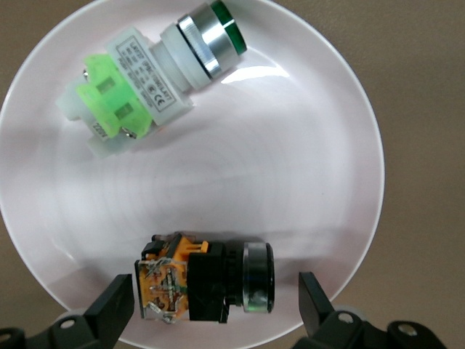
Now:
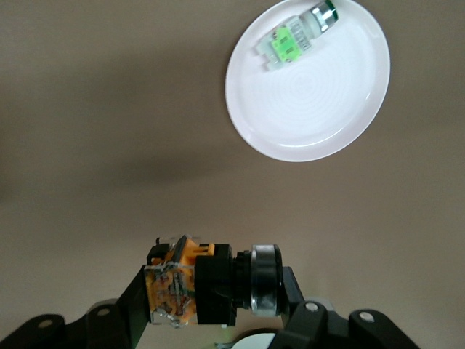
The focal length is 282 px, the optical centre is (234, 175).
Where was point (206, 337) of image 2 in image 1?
out of view
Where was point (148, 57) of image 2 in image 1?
out of view
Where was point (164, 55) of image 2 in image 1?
out of view
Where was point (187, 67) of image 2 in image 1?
out of view
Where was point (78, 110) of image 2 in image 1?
out of view
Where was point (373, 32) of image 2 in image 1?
[334, 82]
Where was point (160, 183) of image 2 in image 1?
out of view
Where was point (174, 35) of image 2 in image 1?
out of view
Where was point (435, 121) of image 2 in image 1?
out of view
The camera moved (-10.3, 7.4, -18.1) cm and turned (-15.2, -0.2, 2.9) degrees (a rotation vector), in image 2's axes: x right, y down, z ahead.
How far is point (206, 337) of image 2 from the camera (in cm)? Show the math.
Match in image 1: out of view, so can't triangulate
Depth ≈ 57.5 cm
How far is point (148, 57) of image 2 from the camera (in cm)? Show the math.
Match in image 1: out of view, so can't triangulate
Depth ≈ 31.3 cm
